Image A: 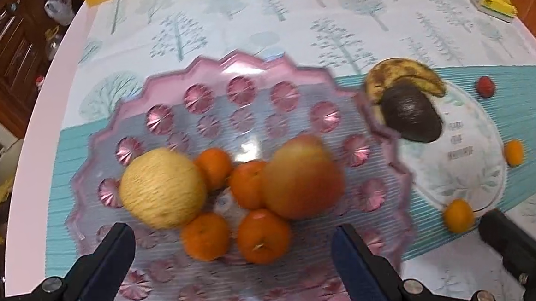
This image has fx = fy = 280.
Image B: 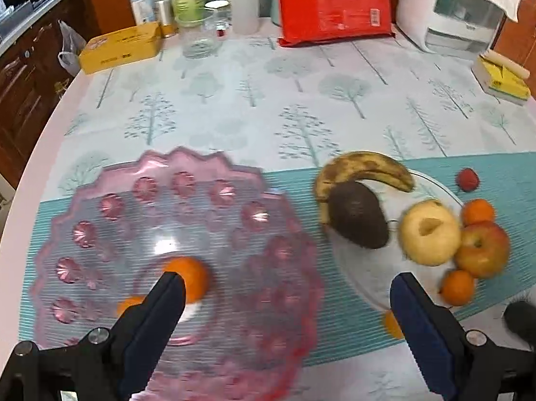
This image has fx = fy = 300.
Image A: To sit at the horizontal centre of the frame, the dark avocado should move left.
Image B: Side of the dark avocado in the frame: right.
